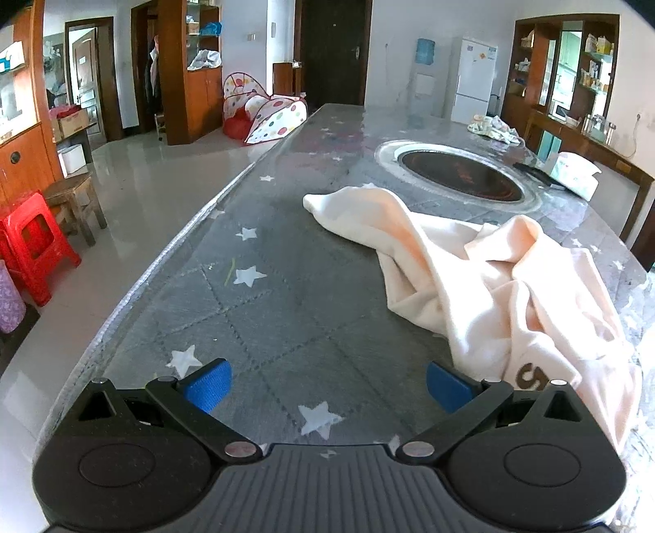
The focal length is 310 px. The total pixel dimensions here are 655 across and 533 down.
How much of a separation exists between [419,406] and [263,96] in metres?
3.571

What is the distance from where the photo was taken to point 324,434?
0.492 feet

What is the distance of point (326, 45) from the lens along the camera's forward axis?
3.269 metres

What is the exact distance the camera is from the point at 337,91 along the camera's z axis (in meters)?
3.688

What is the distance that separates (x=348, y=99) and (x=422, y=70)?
3.794 ft

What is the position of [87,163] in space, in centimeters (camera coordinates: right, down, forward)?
(-296.3, -151.6, 259.2)

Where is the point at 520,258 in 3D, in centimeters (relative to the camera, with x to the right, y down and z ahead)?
(17.6, -2.8, 24.0)

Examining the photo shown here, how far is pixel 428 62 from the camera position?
3133 millimetres

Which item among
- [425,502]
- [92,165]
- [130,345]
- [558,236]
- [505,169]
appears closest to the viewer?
[425,502]

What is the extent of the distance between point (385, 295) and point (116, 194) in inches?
99.44

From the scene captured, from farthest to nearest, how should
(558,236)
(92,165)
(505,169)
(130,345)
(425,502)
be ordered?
(92,165) → (505,169) → (558,236) → (130,345) → (425,502)

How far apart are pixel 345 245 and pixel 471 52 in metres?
4.114

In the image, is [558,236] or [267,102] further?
[267,102]

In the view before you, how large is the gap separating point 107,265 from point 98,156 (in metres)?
2.895

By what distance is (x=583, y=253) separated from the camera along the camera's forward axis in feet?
0.899

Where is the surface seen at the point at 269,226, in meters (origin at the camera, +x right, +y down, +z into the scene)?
(-0.061, -0.061, 0.297)

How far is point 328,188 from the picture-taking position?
371mm

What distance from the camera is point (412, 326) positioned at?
20.9cm

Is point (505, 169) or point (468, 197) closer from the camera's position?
point (468, 197)

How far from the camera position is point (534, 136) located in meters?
2.811

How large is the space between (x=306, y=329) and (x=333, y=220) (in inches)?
4.99

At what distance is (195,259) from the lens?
0.254 metres

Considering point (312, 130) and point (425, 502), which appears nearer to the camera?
point (425, 502)
